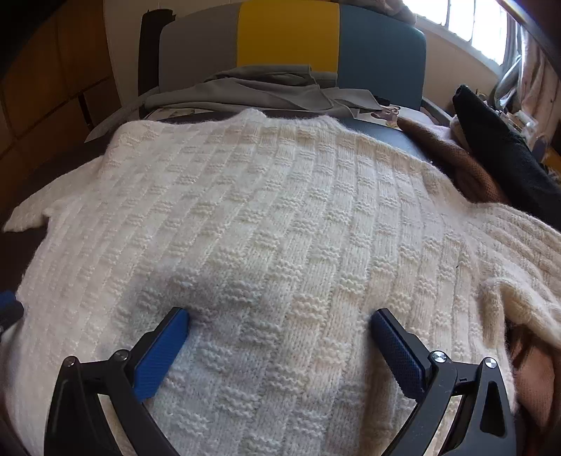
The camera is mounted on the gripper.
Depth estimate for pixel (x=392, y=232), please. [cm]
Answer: 14.3cm
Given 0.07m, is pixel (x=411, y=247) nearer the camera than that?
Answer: no
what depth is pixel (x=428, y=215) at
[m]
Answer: 0.152m
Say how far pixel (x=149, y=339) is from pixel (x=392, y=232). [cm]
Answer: 16.3cm
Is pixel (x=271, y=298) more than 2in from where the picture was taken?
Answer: yes
